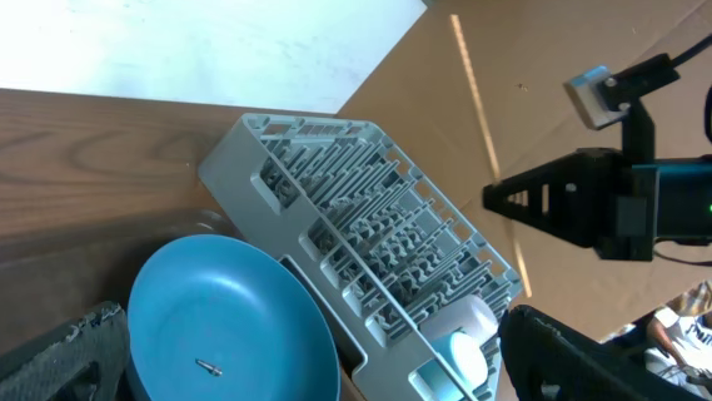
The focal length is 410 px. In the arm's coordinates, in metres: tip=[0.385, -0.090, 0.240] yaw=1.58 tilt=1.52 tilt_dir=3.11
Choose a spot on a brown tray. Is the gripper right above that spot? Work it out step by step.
Brown tray: pixel (1, 288)
Spot straight below the gripper: below the image
Offset right in the image ≈ -0.099 m
Offset up in the image ≈ 0.148 m
Image right, in the arm's axes = (cos(yaw), sin(yaw)) = (cos(1.58), sin(1.58)) = (-0.009, 1.000)
Image up, in the arm's axes = (-sin(yaw), cos(yaw)) = (-1.000, -0.009)
Move = offset right × image right + offset up × image up = -0.099 × (-0.009, 1.000) + 0.148 × (-1.000, -0.009) = (-0.147, -0.100) m
Goal = tip + move = (0.385, -0.090) + (-0.147, -0.100) = (0.238, -0.190) m
Distance to move = √((-0.147)² + (-0.100)²) = 0.178 m
Lined up (within 0.02 m)? 0.178 ≥ 0.02, so no
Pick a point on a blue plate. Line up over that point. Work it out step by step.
Blue plate: pixel (224, 311)
Spot straight below the gripper: below the image
Offset right in the image ≈ 0.070 m
Offset up in the image ≈ 0.215 m
Image right, in the arm's axes = (cos(yaw), sin(yaw)) = (cos(1.58), sin(1.58)) = (-0.009, 1.000)
Image up, in the arm's axes = (-sin(yaw), cos(yaw)) = (-1.000, -0.009)
Move = offset right × image right + offset up × image up = 0.070 × (-0.009, 1.000) + 0.215 × (-1.000, -0.009) = (-0.216, 0.068) m
Goal = tip + move = (0.385, -0.090) + (-0.216, 0.068) = (0.169, -0.022) m
Distance to move = √((-0.216)² + 0.068²) = 0.226 m
Already lined up (within 0.02 m)? 0.226 ≥ 0.02, so no
